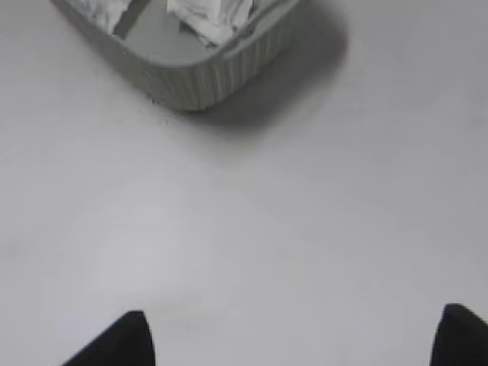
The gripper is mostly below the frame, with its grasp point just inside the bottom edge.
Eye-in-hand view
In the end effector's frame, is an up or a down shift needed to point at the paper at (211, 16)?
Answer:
Move the gripper up.
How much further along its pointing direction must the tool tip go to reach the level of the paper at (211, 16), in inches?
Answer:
Around 12.5 inches forward.
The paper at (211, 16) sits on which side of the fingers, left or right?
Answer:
My answer: left.
